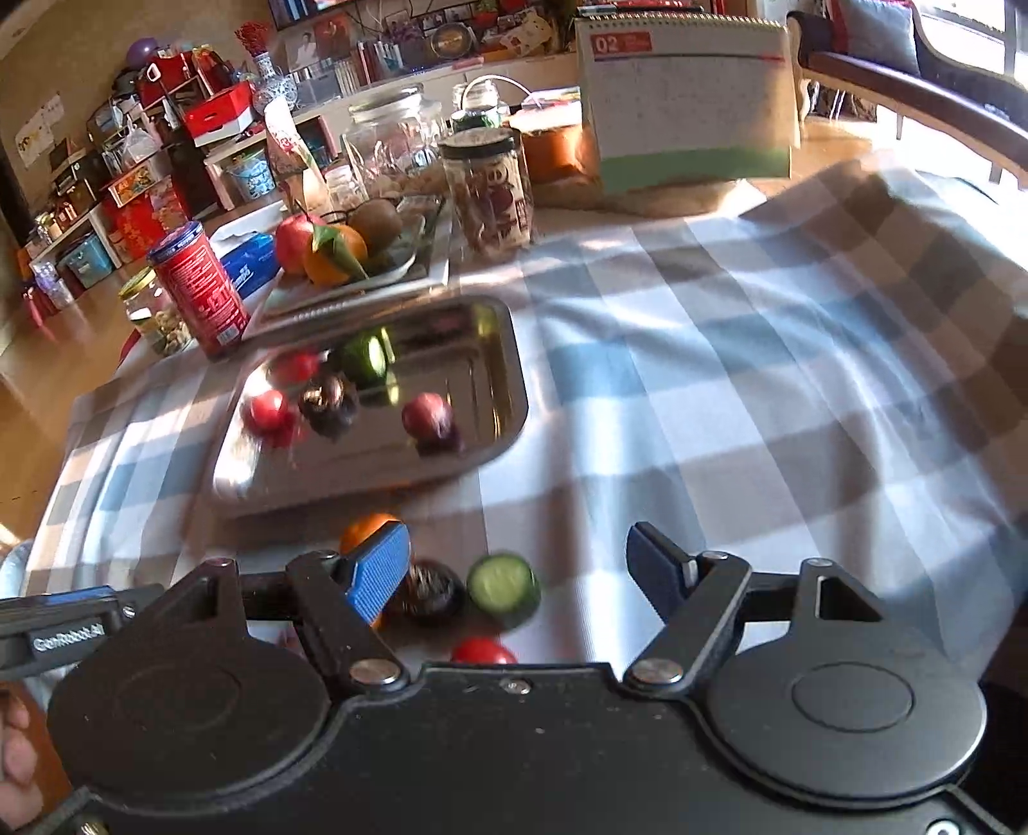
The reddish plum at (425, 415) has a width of 4 centimeters.
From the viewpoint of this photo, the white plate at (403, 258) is 48 centimeters away.
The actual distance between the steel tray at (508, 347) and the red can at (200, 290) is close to 35 centimeters.
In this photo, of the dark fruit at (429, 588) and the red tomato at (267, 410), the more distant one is the red tomato.
